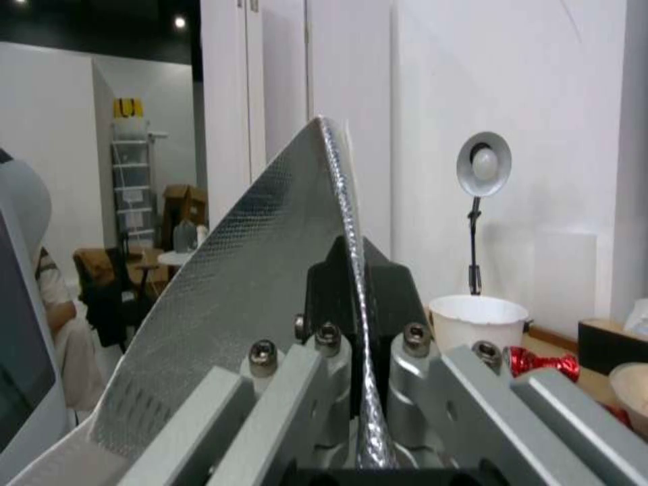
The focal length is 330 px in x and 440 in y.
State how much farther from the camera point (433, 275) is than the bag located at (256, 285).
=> 1189 mm
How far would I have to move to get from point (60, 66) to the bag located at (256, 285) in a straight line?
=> 3831 mm
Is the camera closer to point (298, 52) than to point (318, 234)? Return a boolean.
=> False
